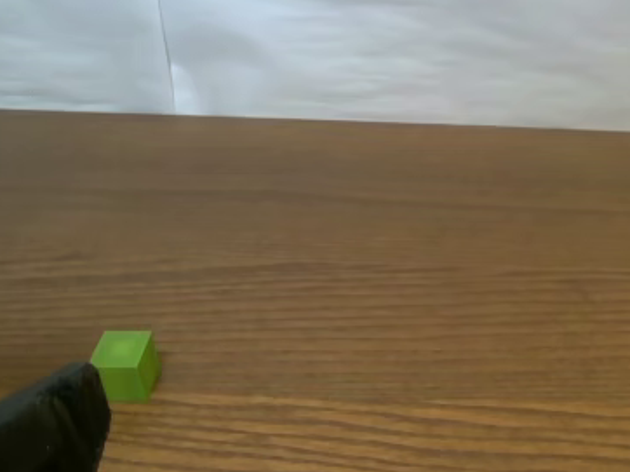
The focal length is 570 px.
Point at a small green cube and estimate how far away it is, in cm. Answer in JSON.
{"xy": [127, 361], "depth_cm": 29.8}
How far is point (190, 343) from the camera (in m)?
0.343
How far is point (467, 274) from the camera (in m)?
0.409
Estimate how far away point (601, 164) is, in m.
0.562
